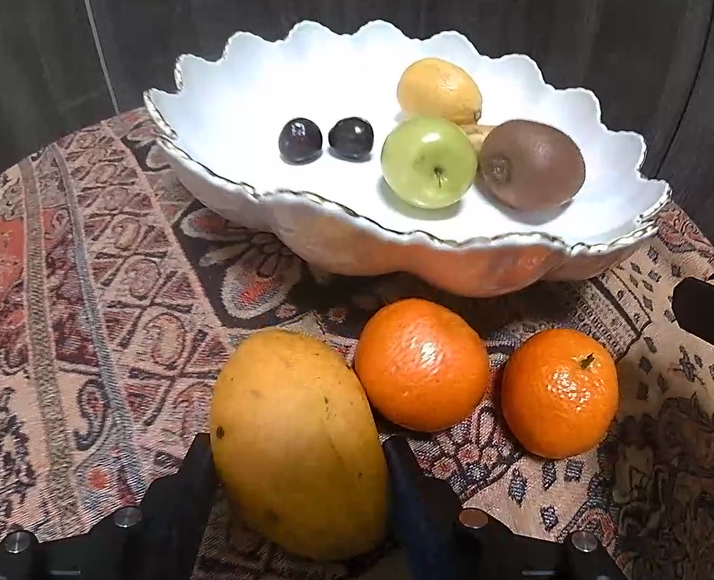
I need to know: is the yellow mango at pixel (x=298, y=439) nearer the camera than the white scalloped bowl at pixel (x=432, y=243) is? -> yes
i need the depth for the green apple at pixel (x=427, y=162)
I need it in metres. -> 0.178 metres
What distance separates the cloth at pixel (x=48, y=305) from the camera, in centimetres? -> 15.3 centimetres
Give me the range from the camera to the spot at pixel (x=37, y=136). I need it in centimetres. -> 30.8 centimetres
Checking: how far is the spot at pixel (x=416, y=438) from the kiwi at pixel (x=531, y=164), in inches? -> 5.8 inches
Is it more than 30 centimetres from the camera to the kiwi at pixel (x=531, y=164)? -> no
